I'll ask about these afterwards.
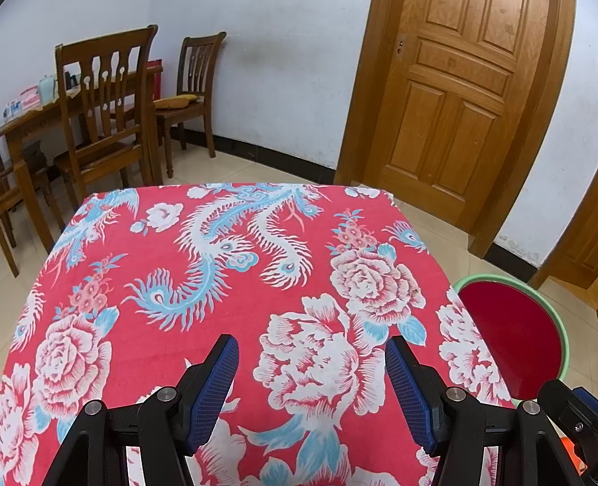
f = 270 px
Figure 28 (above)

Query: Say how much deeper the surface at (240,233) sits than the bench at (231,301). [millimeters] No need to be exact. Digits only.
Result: 87
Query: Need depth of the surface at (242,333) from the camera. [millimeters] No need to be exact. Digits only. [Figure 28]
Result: 242
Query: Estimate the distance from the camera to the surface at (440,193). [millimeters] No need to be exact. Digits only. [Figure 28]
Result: 1471
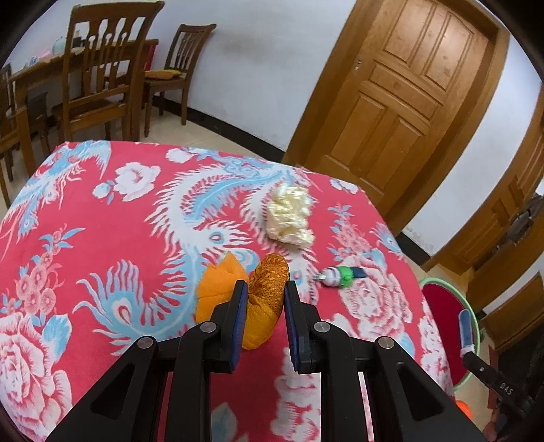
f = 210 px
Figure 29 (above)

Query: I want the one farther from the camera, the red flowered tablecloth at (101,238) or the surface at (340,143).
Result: surface at (340,143)
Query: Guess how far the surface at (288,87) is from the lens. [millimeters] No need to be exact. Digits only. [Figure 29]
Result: 1122
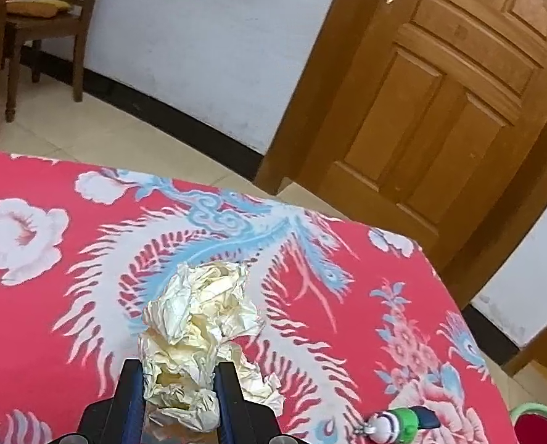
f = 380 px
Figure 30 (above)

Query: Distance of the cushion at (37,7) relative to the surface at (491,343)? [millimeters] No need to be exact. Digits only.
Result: 2261
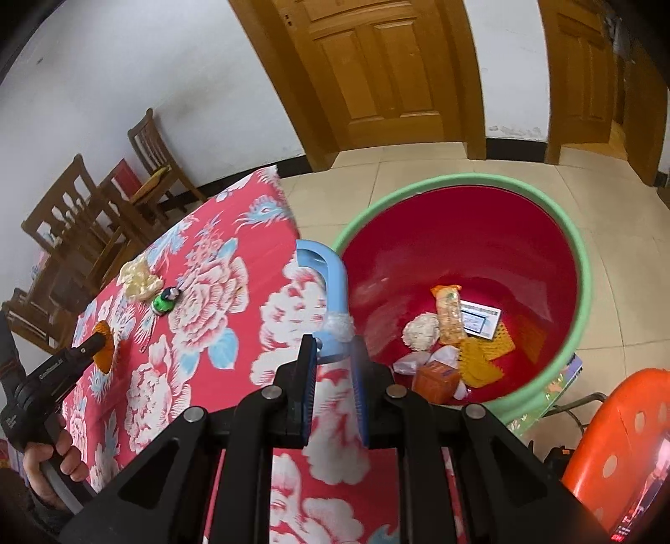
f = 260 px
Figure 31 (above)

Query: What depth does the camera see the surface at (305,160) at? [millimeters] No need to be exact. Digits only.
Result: 1405
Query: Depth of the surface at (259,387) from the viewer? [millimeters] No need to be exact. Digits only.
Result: 161
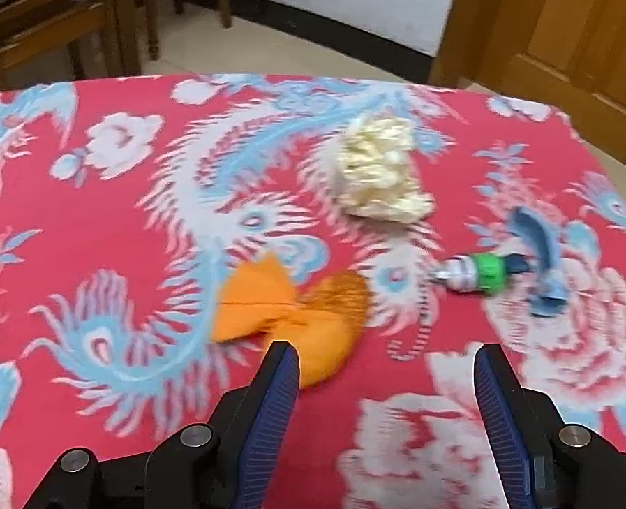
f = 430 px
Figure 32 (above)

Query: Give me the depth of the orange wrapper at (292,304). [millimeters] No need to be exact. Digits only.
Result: 188
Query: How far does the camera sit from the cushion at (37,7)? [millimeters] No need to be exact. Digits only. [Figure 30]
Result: 1130
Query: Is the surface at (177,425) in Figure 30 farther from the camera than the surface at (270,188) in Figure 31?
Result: Nope
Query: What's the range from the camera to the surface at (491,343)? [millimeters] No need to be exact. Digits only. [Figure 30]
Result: 1349
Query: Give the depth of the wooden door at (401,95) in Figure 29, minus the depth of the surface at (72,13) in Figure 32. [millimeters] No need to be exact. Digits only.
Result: 141
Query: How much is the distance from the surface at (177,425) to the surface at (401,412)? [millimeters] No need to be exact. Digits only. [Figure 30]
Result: 144
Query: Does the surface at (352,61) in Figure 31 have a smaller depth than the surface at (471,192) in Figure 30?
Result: Yep
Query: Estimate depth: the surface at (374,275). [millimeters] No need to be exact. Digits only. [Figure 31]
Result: 308
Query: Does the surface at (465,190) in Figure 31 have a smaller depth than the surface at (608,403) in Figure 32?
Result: Nope
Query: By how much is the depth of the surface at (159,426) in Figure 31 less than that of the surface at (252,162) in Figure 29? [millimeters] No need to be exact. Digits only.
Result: 144
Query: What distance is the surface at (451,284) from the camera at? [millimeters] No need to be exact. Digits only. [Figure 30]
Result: 1410
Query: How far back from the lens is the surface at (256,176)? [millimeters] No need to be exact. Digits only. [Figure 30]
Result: 1514
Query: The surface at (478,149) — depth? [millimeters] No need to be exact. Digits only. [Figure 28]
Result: 1219
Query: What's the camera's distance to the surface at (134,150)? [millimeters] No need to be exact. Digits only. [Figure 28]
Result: 986
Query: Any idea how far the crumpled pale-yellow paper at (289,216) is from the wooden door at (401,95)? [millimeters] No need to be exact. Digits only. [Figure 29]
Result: 1447
